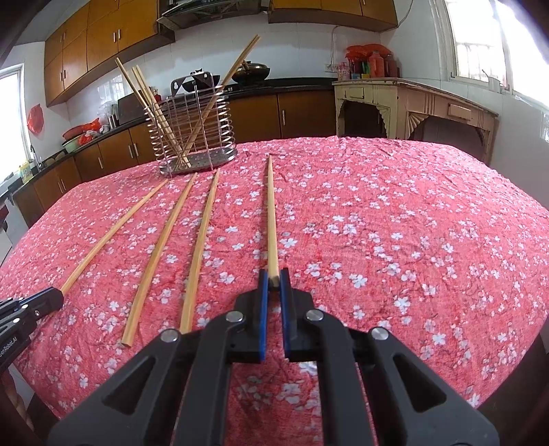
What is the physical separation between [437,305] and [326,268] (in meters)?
0.08

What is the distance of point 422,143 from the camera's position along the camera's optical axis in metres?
0.42

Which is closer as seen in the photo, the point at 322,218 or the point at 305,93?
the point at 322,218

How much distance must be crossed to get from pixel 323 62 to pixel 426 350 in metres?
2.14

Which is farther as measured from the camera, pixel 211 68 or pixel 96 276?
pixel 211 68

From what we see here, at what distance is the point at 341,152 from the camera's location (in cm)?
34.3

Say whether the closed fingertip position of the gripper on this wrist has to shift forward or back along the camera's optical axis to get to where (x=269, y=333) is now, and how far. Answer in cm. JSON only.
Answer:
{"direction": "back", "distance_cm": 2.5}

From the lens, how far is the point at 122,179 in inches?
14.50

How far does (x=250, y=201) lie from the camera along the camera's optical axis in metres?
0.22

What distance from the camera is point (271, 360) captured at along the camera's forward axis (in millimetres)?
91

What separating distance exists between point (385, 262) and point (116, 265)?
0.744ft

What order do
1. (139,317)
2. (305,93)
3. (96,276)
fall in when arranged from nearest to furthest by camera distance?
(139,317) < (96,276) < (305,93)

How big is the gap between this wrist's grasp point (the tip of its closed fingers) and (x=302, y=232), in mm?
56

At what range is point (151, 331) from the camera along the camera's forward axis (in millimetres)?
103

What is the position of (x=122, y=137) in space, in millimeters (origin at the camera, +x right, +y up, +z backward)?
(-1161, 665, -1212)

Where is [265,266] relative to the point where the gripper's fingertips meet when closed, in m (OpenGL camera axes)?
(-0.007, 0.007, -0.016)

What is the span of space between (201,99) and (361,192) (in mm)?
271

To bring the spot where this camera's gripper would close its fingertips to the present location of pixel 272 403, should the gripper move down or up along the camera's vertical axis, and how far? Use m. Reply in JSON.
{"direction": "down", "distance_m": 0.047}

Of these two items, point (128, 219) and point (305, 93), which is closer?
point (128, 219)

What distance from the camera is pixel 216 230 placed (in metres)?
0.18

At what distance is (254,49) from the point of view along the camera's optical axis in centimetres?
139.3

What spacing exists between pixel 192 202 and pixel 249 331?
0.632 ft

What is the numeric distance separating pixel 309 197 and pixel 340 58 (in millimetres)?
2059

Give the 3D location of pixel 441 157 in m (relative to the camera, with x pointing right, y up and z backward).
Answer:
(0.366, 0.145, -0.336)

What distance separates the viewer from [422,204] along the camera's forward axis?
0.621 ft

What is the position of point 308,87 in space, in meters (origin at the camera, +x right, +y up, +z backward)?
(0.235, 0.910, -1.183)

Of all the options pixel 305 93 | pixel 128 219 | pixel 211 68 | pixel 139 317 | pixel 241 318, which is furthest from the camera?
pixel 211 68
